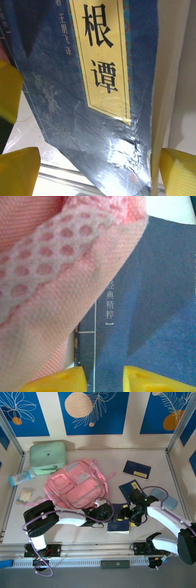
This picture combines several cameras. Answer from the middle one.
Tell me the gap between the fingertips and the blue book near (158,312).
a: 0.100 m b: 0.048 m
b: 0.048 m
